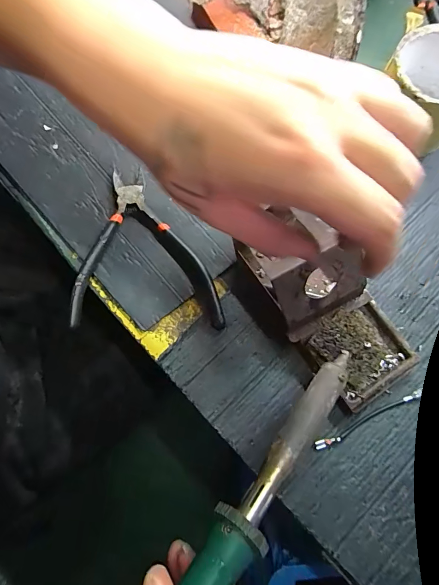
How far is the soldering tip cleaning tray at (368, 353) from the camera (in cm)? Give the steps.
Opposite edges: (325, 315), (385, 391)
Actual size across the line of sight ~ 7.7 cm
Size in the image = sqrt((385 - 325)**2 + (391 - 315)**2) = 97 px
Focal length ~ 360 px
Depth = focal length * actual size / size in the image = 360 * 7.7 / 97 = 28.6 cm
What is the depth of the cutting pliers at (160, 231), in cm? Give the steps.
Opposite edges: (114, 171), (222, 329)
Actual size across the line of sight ~ 16.8 cm
Size in the image = sqrt((222 - 114)**2 + (329 - 171)**2) = 191 px
Depth = focal length * actual size / size in the image = 360 * 16.8 / 191 = 31.7 cm
